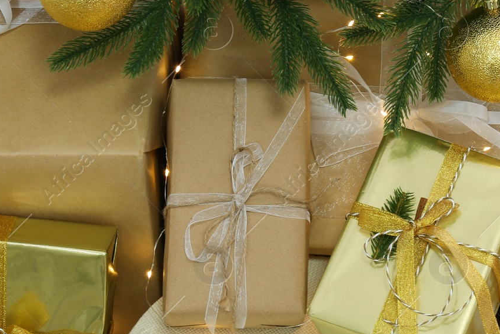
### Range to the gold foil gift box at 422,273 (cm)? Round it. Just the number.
79

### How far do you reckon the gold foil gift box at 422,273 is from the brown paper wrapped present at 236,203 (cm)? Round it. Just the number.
17

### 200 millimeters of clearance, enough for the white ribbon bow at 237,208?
Yep.

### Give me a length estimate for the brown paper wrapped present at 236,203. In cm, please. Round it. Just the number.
21

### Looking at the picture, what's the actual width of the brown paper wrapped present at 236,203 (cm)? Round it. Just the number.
12

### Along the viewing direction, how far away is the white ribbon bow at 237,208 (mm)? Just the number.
831

